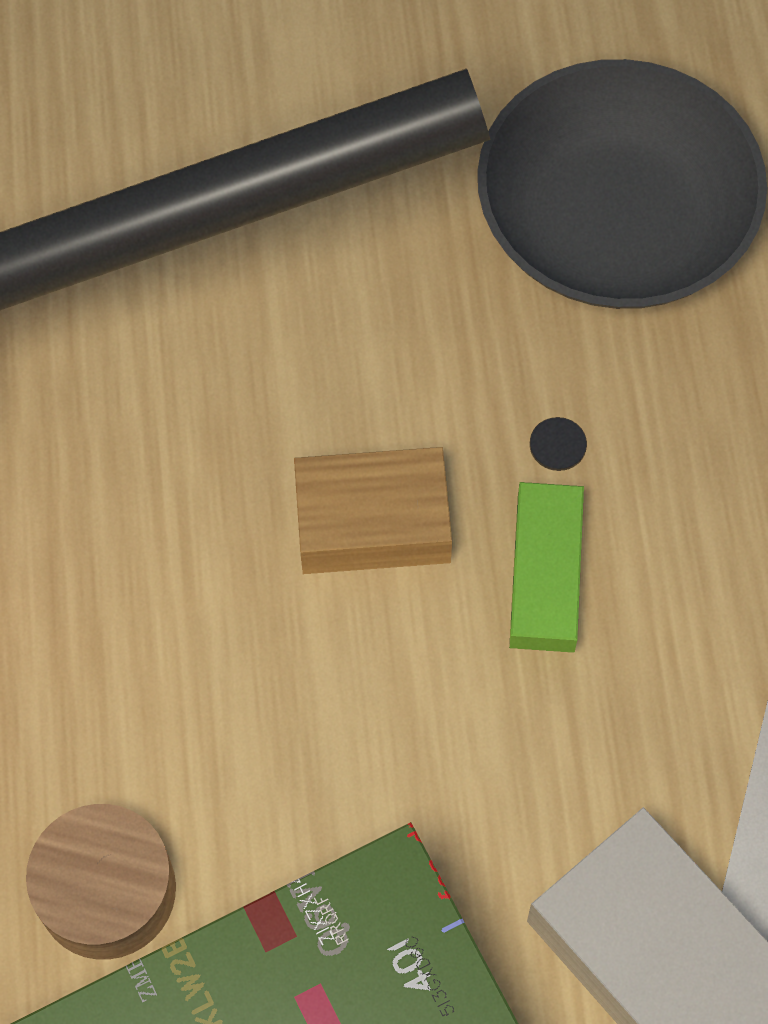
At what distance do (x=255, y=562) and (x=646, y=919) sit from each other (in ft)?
0.564

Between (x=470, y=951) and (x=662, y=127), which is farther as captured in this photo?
(x=662, y=127)

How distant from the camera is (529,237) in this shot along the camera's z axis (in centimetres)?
73.5

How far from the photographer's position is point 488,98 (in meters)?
0.766

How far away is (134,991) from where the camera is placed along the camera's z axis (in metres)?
0.581

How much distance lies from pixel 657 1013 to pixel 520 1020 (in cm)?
4.5

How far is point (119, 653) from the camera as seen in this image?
0.683 meters

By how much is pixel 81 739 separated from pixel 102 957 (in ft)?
0.229

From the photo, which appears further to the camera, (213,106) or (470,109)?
(213,106)

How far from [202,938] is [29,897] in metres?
0.070

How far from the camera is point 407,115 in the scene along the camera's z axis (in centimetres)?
61.9

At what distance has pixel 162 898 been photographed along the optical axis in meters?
0.630

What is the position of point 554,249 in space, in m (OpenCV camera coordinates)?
(0.058, -0.090, 0.736)

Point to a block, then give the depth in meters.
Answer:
(547, 567), 0.681 meters

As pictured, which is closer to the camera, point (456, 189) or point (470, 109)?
point (470, 109)

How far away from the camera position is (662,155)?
2.462ft

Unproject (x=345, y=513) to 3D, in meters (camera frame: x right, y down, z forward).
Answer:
(-0.012, 0.000, 0.681)

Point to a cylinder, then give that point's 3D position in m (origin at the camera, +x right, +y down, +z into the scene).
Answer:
[101, 881], at (-0.083, 0.109, 0.632)

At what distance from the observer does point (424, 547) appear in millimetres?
681
